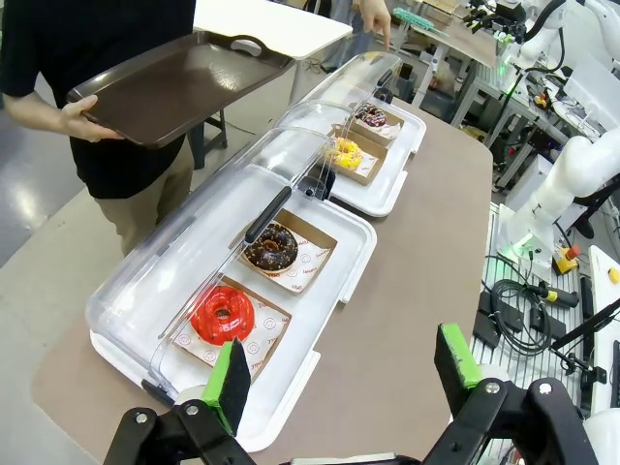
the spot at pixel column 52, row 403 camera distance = 14.2 in.
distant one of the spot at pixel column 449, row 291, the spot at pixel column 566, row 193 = The spot at pixel column 566, row 193.
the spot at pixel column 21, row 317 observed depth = 45.5 in.
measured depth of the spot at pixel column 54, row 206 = 59.5 in.
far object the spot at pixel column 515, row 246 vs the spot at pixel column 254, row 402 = The spot at pixel column 515, row 246.
